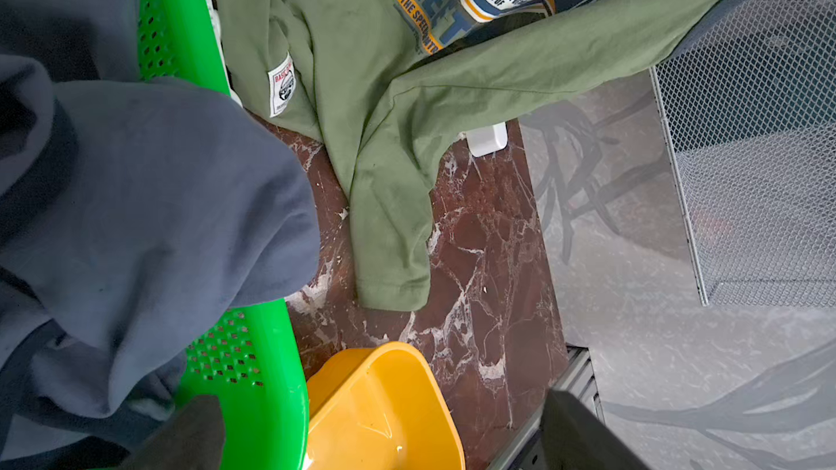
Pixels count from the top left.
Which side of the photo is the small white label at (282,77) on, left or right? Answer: left
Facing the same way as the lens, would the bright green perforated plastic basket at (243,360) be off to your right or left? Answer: left
